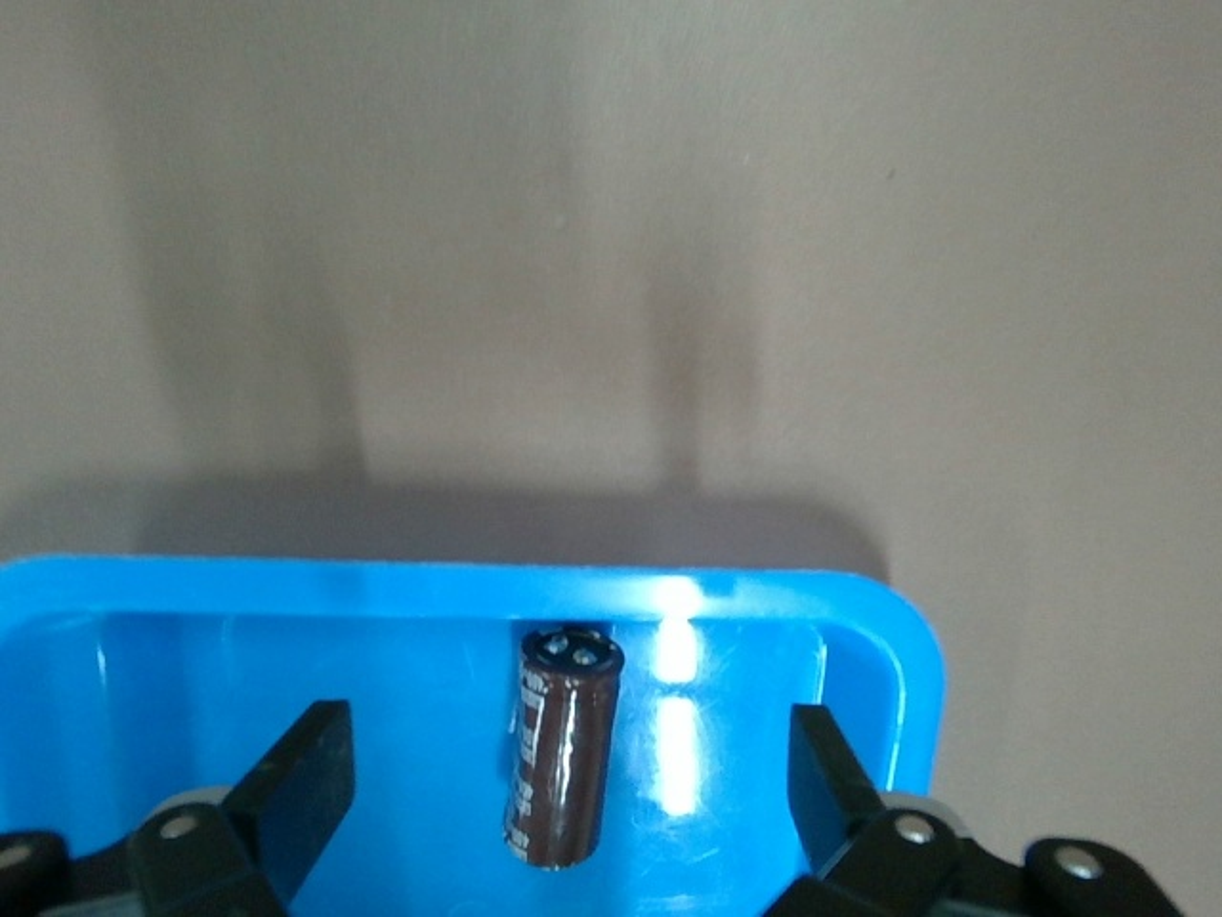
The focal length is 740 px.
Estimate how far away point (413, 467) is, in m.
0.21
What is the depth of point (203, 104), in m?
0.18
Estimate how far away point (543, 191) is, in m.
0.20
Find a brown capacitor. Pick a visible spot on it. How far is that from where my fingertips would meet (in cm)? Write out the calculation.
Where the fingertips would meet: at (570, 746), depth: about 16.4 cm
Brown capacitor: at (569, 667), depth: about 19.7 cm
Forward = object depth - fingertip depth = 19.7 - 16.4 = 3.3 cm
Right of the fingertips: about -0.2 cm
Down from the fingertips: about -0.9 cm
Straight-line distance = sqrt(forward^2 + right^2 + down^2) = sqrt(3.3^2 + (-0.2)^2 + (-0.9)^2) = 3.4 cm
